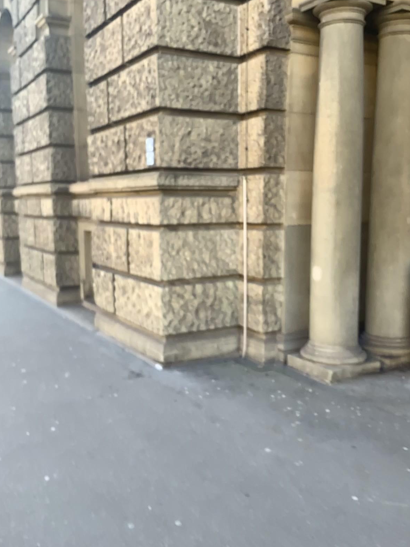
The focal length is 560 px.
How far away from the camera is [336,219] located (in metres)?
4.68

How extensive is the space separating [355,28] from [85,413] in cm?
370

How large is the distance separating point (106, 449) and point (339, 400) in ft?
5.94

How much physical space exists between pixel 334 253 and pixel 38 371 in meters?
2.72

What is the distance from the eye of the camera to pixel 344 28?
4554 millimetres

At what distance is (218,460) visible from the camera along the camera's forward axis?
3.33 meters

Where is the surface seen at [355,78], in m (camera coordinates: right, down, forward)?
(1.24, -1.62, 4.66)

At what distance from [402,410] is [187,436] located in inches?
61.8

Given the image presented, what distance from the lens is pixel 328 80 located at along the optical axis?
4593 mm

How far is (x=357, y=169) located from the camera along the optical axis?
4770 mm

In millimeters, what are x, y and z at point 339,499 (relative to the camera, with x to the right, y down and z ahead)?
(687, 1155, 2898)

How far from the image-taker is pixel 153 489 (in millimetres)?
2994

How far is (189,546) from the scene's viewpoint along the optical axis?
99.0 inches

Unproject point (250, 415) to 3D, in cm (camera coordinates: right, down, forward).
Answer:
(32, 100, 399)

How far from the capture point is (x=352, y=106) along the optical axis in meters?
4.63

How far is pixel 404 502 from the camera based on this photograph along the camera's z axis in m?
2.88

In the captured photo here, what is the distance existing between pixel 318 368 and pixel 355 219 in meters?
1.29
